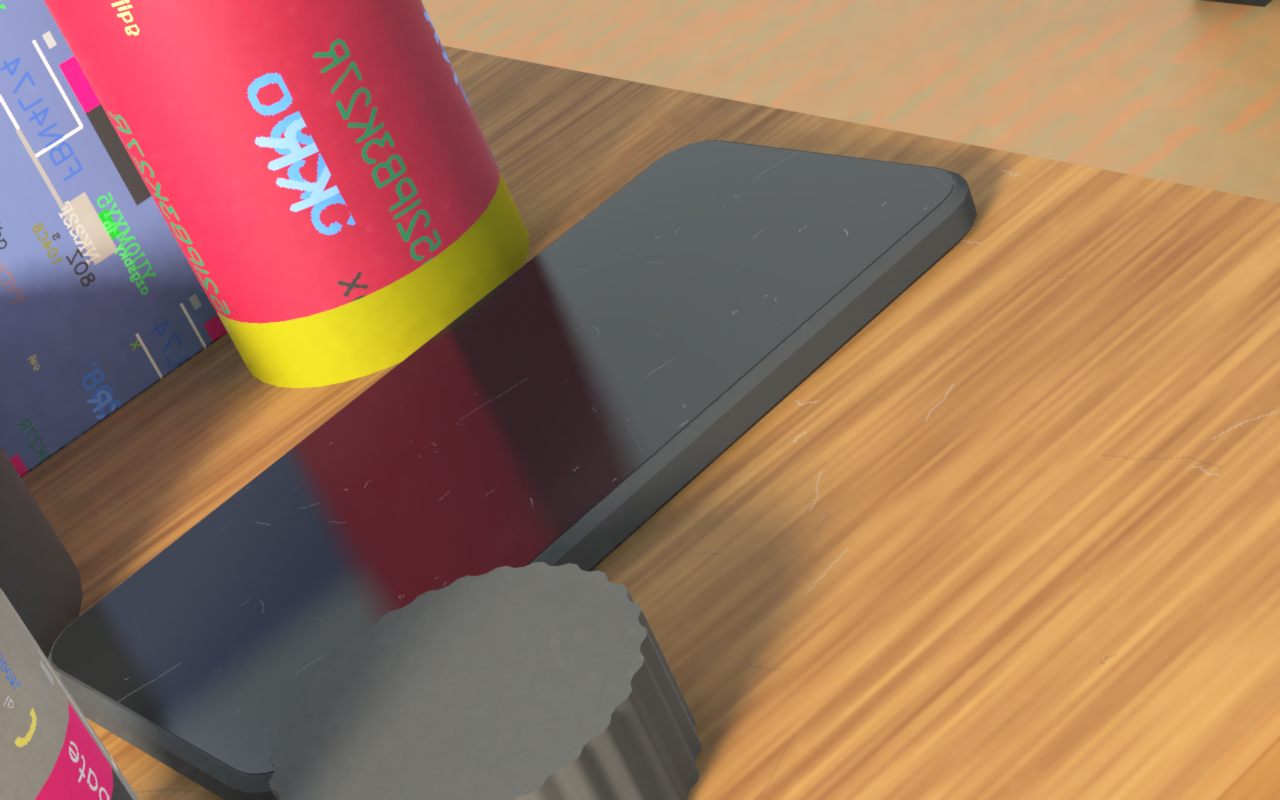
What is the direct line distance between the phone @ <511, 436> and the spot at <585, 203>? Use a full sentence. The distance separating the phone @ <511, 436> and the spot at <585, 203> is roughly 9.4 cm.
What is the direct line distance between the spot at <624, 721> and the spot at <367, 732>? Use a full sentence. The distance separating the spot at <624, 721> and the spot at <367, 732> is roughly 3.6 cm.
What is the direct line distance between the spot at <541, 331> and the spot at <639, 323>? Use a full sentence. The distance separating the spot at <541, 331> and the spot at <639, 323> is roughly 2.0 cm.
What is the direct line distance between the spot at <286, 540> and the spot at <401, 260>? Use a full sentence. The distance separating the spot at <286, 540> and the spot at <401, 260> is roughly 6.9 cm.
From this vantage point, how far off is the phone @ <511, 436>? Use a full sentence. The estimated depth of the phone @ <511, 436> from the camera is 36.7 cm.
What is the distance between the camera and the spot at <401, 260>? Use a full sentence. Looking through the camera, the spot at <401, 260> is about 41.5 cm away.
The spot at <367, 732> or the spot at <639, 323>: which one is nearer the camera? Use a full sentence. Comparing the spot at <367, 732> with the spot at <639, 323>, the nearer to the camera is the spot at <367, 732>.
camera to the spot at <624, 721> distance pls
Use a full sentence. Looking through the camera, the spot at <624, 721> is about 28.0 cm away.
